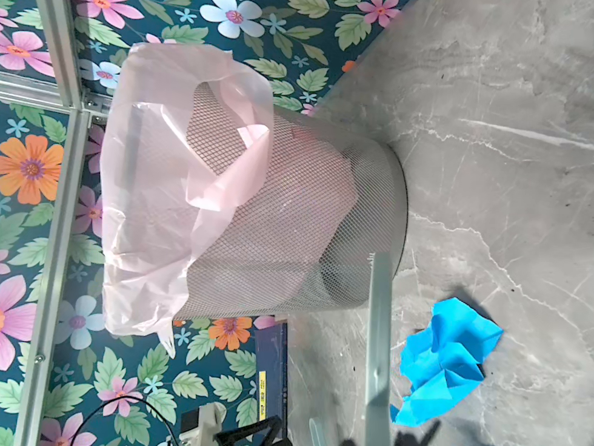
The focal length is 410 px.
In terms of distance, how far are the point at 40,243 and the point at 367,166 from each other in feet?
2.173

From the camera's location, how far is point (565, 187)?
27.0 cm

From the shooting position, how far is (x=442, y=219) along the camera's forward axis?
39.5cm

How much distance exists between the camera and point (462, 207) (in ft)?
1.217

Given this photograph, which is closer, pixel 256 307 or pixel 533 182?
pixel 533 182

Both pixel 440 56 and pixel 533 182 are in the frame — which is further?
pixel 440 56

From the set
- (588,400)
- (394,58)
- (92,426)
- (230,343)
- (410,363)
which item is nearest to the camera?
(588,400)

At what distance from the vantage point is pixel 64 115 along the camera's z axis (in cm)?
88.0

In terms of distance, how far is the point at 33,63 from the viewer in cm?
78.0

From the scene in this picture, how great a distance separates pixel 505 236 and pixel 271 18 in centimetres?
45.3

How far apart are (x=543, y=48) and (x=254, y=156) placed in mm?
245

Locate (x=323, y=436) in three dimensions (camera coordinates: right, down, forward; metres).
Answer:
(0.043, 0.292, 0.594)

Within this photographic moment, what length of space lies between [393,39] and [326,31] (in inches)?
4.98

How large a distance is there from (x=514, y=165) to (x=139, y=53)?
320 millimetres

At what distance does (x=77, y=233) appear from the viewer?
0.849 metres

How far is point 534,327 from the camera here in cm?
28.3

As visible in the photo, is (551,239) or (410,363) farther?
(410,363)

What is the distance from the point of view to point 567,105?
27.5 cm

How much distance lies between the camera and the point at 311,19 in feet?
1.946

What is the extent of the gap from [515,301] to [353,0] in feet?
1.412

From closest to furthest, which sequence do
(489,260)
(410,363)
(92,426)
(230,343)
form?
(489,260) → (410,363) → (92,426) → (230,343)

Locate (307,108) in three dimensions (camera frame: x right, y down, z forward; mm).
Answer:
(29, -215, 825)

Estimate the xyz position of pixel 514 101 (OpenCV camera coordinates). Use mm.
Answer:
(187, -98, 324)
